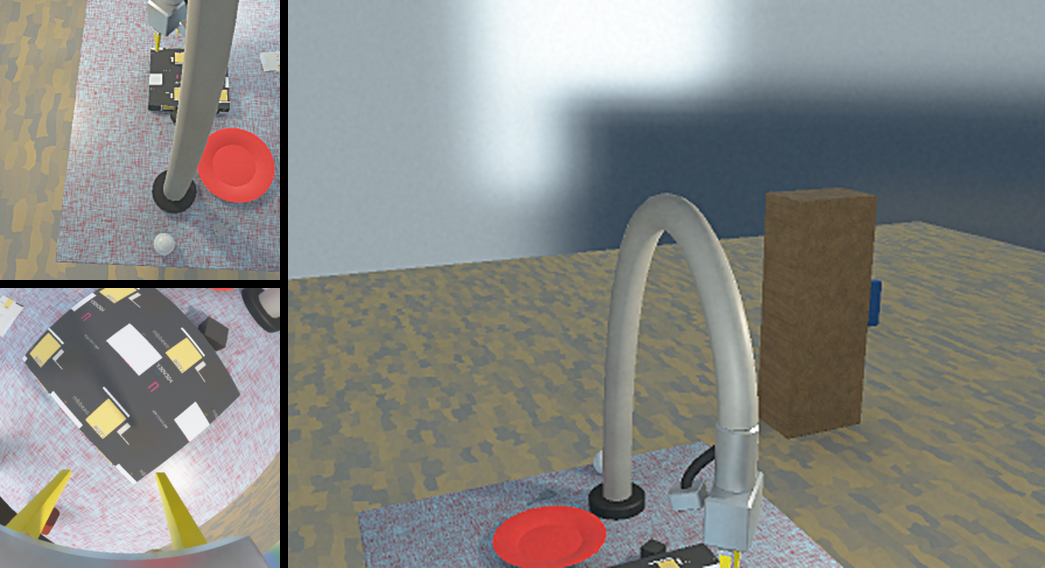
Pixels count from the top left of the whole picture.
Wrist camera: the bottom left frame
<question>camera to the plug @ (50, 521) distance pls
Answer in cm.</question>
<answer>~14.7 cm</answer>
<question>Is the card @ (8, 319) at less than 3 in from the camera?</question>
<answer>No</answer>
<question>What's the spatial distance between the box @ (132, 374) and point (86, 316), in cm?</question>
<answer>~7.5 cm</answer>
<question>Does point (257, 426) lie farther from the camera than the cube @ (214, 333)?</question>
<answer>Yes</answer>
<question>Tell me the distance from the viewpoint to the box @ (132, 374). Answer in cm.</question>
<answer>~12.1 cm</answer>
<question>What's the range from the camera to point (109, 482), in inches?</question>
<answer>~6.7 in</answer>
